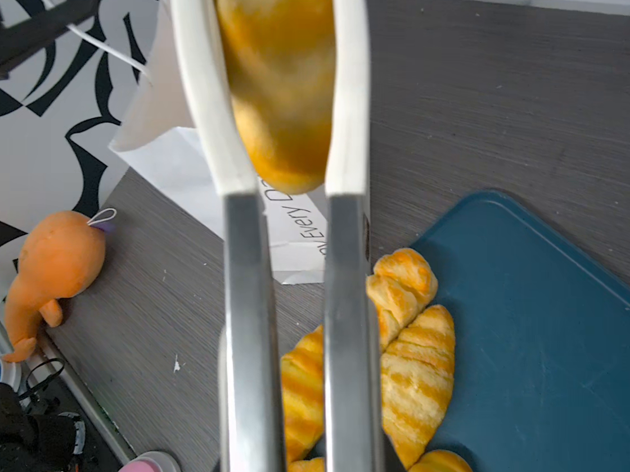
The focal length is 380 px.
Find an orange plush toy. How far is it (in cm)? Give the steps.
Pixel: (61, 256)
Edge pixels: (6, 328), (90, 219)
Size in the image = √((90 − 6)² + (328 − 219)²) = 138 px
Real size ≈ 19.8 cm
Depth = focal length × real size / size in the image = 380 × 19.8 / 138 = 54.5 cm
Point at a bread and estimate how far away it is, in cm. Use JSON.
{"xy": [418, 359], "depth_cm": 32.9}
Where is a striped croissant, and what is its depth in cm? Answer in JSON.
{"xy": [403, 284], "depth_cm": 36.6}
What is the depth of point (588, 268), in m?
0.34
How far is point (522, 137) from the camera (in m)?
0.42
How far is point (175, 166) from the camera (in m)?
0.24
